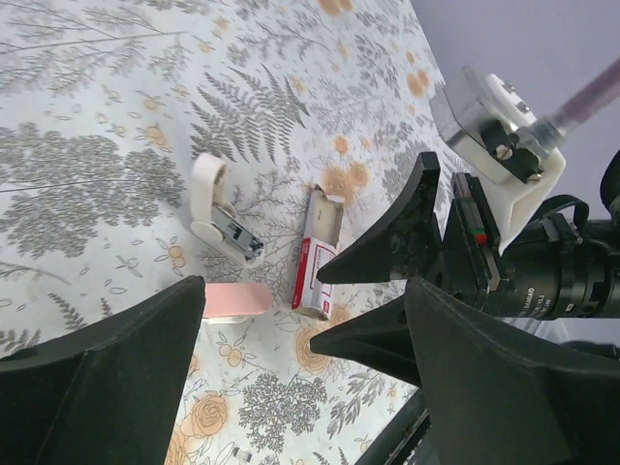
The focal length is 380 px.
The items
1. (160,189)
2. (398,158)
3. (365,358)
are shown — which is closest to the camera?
(365,358)

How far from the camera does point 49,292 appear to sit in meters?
0.224

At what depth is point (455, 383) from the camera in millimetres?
100

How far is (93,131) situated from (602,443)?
305 mm

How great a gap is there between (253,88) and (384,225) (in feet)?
0.695

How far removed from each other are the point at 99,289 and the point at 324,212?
21.4cm

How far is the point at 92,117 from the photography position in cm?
26.5

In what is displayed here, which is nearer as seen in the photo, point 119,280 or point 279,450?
point 119,280

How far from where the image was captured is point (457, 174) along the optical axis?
0.220 meters

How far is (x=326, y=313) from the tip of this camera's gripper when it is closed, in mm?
190

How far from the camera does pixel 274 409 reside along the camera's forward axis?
0.297 meters

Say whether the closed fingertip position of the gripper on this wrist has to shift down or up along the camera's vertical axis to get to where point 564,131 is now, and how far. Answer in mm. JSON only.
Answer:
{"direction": "up", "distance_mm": 58}

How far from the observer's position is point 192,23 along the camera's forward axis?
1.122 ft

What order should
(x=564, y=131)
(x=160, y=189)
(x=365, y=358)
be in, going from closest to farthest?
(x=564, y=131) → (x=365, y=358) → (x=160, y=189)

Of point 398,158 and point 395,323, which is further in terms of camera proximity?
point 398,158

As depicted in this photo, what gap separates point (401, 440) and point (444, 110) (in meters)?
0.345

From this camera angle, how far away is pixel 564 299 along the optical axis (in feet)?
0.642

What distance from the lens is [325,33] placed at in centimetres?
47.2

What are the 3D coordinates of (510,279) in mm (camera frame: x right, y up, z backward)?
(92, -20, -174)

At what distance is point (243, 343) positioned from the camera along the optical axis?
0.295 m

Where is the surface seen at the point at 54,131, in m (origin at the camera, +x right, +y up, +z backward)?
(-0.171, 0.071, -0.247)

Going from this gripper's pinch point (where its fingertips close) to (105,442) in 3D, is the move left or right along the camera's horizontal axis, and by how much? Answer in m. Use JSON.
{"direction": "left", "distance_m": 0.040}

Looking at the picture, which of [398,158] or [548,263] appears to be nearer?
[548,263]

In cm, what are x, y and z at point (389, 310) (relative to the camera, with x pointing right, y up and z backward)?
(4.2, -4.0, -20.5)

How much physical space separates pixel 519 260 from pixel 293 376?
20.2 centimetres

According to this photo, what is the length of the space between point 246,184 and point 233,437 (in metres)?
0.203

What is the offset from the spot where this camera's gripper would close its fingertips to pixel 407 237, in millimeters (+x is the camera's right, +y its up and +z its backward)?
(67, 18, -102)
